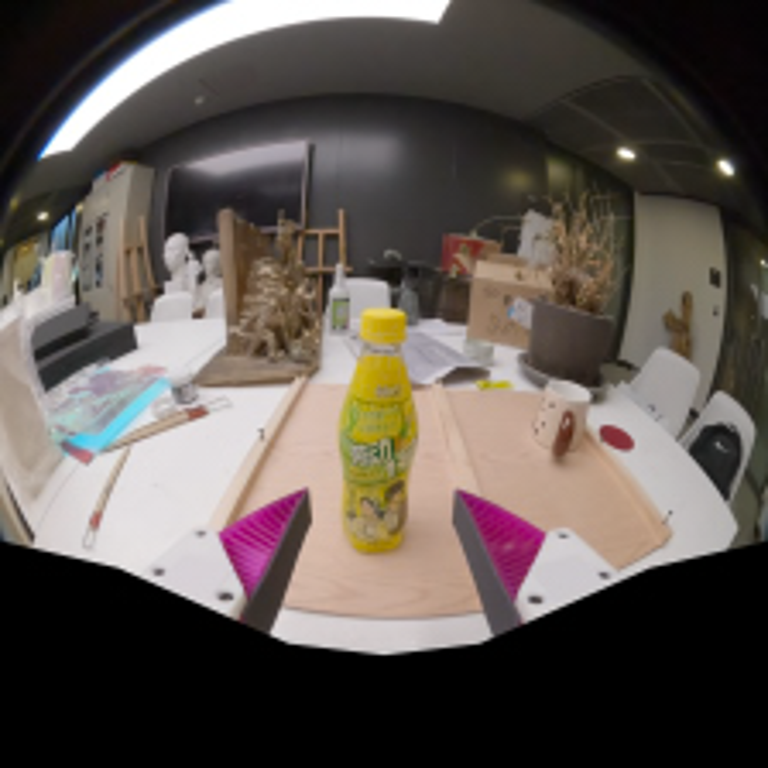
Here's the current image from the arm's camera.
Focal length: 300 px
range to the yellow bottle at column 378, row 426:
20.4 cm
the red round coaster at column 618, row 437 observed depth:
45.6 cm
viewer distance to the large potted dry plant at column 570, row 334:
57.3 cm
